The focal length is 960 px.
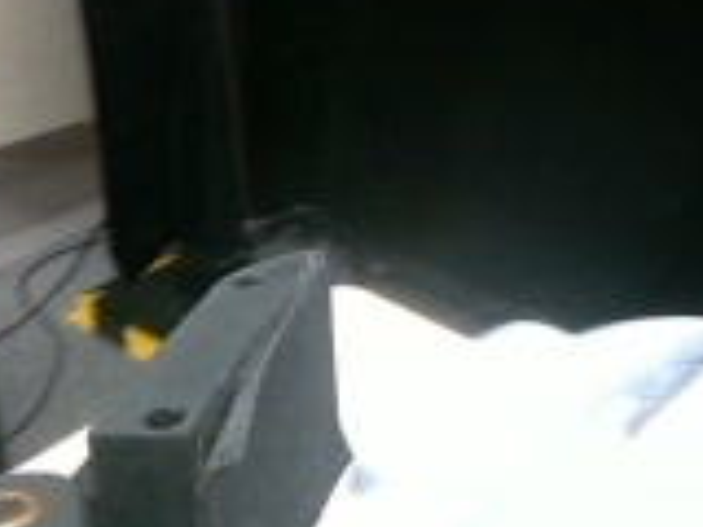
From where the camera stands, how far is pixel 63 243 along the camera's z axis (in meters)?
1.993

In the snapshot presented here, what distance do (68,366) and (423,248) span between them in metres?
0.625

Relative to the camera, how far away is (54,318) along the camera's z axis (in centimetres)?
181.7

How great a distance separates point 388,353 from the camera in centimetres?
64.4

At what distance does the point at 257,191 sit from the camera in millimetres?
1842

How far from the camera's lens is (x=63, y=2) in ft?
5.698

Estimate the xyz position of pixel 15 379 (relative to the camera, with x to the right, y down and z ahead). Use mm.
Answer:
(-531, 189, 1664)

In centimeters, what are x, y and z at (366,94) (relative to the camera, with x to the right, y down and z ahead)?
(3.1, -27.9, 159.4)

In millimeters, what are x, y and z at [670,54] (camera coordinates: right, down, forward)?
(426, -280, 1225)

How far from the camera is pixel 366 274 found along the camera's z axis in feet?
5.640

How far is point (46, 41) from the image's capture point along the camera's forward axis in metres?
1.751

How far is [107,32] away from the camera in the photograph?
1.496 m

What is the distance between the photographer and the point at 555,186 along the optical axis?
1.420m
